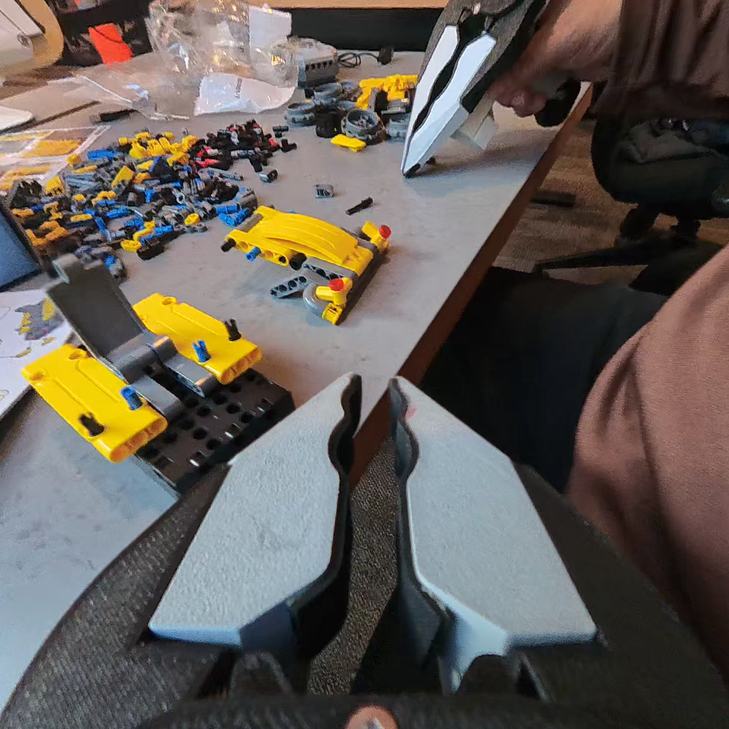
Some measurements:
**Please report the distance between the lens and the surface at 164,30. Tell me briefly.**
The surface at 164,30 sits about 0.609 m away.

**Along the viewing direction, how far away is the surface at 257,50? Tell me briefly.**
Roughly 0.615 m.

**is the surface at 654,163 more distant from the lens than the surface at 62,176**
Yes.

**whats closer to the camera the surface at 510,320 or the surface at 227,115
Tell me briefly.**
The closer one is the surface at 510,320.

**How far apart, point to point, are the surface at 257,50 and the surface at 164,30? Tell me briefly.**
0.111 m or so.

**Let me know the depth of the surface at 536,500. Tell me briefly.**
Depth: 0.083 m.

**Measure how far the surface at 62,176 and the surface at 227,115 are from each other. Tell me briefly.**
Somewhere around 0.199 m.

